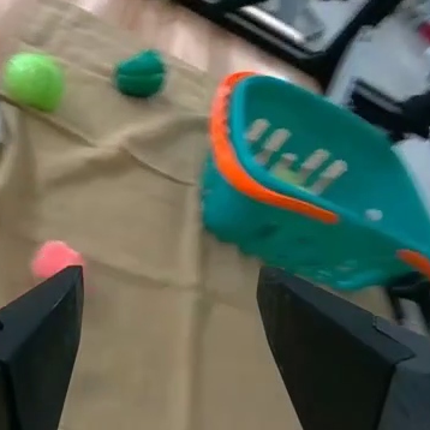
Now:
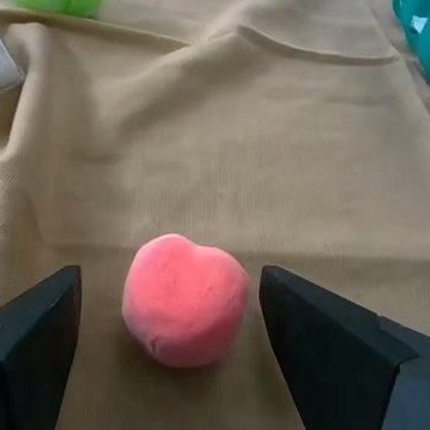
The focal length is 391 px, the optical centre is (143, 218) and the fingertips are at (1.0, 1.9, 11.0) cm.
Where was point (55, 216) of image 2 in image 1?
[9, 218]
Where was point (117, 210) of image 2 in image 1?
[36, 224]
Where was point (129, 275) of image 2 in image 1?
[35, 254]
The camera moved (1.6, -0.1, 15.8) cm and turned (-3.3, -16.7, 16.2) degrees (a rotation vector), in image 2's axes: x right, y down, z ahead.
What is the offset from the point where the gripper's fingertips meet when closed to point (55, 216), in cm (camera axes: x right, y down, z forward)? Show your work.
Same point in image 1: (9, 218)
Lens distortion: small
With the camera's turn undone = (9, 218) rotated by (3.3, 16.7, -16.2) degrees = (128, 216)
Disparity in x = 128 - 55 = 73 px
Pixels from centre = 128 - 143 = -15 px
Depth = (focal length * move right - pixels from centre * move ahead) / disparity = (391 * 1.6 - (-15) * 15.8) / 73 = (625.6 - (-237)) / 73 = 862.6 / 73 = 11.8 cm
Right of the camera = (x - centre x) * depth / focal length = (55 - 143) * 11.8 / 391 = -2.7 cm
Down from the camera = (y - centre y) * depth / focal length = (216 - 218) * 11.8 / 391 = -0.1 cm
From the fingertips = (right, down, depth) - fingertips = (-2.7, -0.1, 11.8) - (1.0, 1.9, 11.0) = (-3.7, -2.0, 0.8) cm
Is that point where the fingertips would close? maybe
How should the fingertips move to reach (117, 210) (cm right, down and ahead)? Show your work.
Same point in image 1: (36, 224)
Lens distortion: small
With the camera's turn undone = (36, 224) rotated by (3.3, 16.7, -16.2) degrees = (154, 215)
Disparity in x = 154 - 117 = 37 px
Pixels from centre = 154 - 143 = 11 px
Depth = (focal length * move right - pixels from centre * move ahead) / disparity = (391 * 1.6 - 11 * 15.8) / 37 = (625.6 - 173.8) / 37 = 451.8 / 37 = 12.2 cm
Right of the camera = (x - centre x) * depth / focal length = (117 - 143) * 12.2 / 391 = -0.8 cm
Down from the camera = (y - centre y) * depth / focal length = (210 - 218) * 12.2 / 391 = -0.2 cm
From the fingertips = (right, down, depth) - fingertips = (-0.8, -0.2, 12.2) - (1.0, 1.9, 11.0) = (-1.8, -2.1, 1.2) cm
Is that point where the fingertips would close? no
